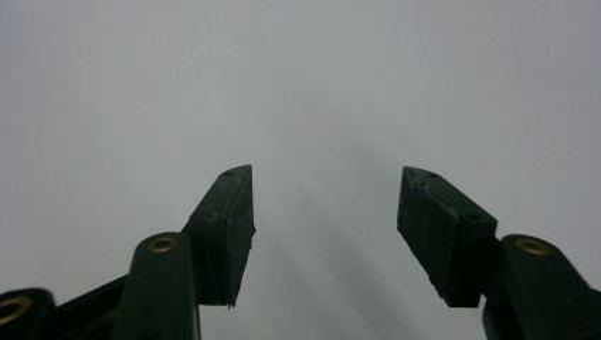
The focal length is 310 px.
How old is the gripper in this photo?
The photo can't show how old the gripper is.

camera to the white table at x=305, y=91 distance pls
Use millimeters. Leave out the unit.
219

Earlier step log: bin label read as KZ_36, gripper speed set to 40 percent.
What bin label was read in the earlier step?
The bin label was read as KZ_36.

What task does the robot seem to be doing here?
The gripper is open over a plain pale surface with nothing between its fingers, so the task isn't clear.

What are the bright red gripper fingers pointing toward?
The fingers are black, not red; they point toward a plain pale surface.

